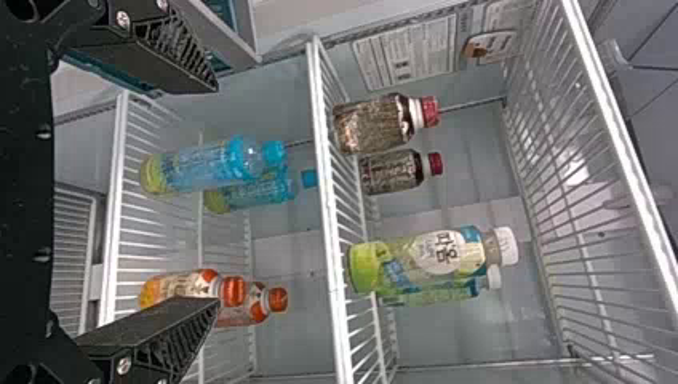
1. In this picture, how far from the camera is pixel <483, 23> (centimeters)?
Roughly 46.3 centimeters.
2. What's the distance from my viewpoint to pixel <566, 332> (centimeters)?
Roughly 55.8 centimeters.
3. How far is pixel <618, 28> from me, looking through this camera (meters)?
Roughly 0.499 meters.
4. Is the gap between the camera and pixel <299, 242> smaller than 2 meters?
Yes.
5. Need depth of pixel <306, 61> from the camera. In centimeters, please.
Roughly 49.8 centimeters.
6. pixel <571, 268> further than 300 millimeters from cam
Yes.
